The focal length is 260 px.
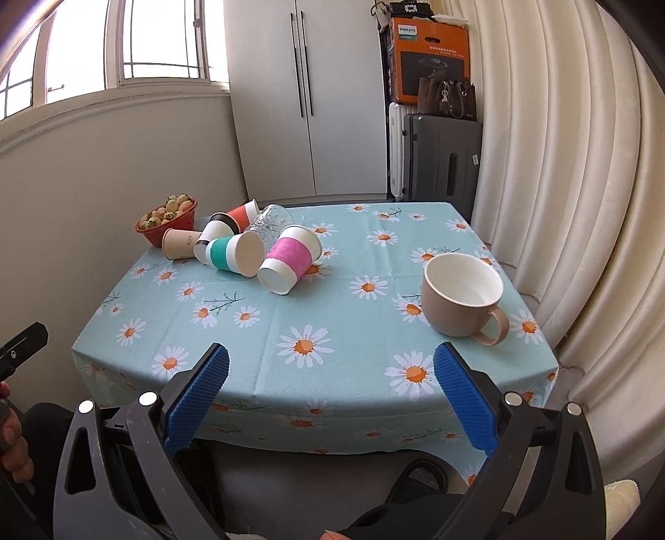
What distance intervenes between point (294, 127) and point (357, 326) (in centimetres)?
157.5

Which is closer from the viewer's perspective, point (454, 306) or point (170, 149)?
point (454, 306)

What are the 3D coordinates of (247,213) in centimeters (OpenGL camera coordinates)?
(-17.4, 13.4, -51.3)

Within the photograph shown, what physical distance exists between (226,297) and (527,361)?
445 mm

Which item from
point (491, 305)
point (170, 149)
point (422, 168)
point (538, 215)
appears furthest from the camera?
point (422, 168)

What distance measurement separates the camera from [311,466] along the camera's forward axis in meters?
0.496

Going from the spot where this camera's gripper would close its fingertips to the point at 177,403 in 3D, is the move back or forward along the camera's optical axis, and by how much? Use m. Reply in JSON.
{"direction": "back", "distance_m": 0.062}

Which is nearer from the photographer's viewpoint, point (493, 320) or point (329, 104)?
point (493, 320)

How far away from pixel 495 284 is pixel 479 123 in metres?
1.125

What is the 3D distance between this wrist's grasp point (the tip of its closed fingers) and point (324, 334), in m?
0.188

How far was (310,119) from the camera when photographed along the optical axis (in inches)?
56.36

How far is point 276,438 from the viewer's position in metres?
0.338

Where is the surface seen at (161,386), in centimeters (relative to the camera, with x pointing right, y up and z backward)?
(-22.4, -14.7, -26.4)

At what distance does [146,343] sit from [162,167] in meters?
0.941

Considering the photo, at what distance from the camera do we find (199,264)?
47.6 cm

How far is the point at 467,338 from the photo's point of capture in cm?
27.9

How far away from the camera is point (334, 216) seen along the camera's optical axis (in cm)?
58.8

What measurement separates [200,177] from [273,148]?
1.928 ft

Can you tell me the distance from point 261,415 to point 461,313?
0.259 meters

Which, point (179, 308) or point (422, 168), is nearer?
point (179, 308)

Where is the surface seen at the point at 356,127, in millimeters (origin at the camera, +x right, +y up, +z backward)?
(177, 962, -1447)

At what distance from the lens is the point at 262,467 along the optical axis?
1.618ft

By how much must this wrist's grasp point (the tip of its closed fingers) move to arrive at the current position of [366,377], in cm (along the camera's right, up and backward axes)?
(3.9, -7.3, -13.0)

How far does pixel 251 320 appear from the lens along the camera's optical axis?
34.2 cm

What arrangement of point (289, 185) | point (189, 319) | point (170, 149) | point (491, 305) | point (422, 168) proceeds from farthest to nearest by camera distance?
point (289, 185)
point (422, 168)
point (170, 149)
point (189, 319)
point (491, 305)

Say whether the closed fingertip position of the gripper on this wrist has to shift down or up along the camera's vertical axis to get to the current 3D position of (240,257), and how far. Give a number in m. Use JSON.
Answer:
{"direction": "up", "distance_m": 0.067}

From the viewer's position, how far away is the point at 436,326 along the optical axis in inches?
11.24
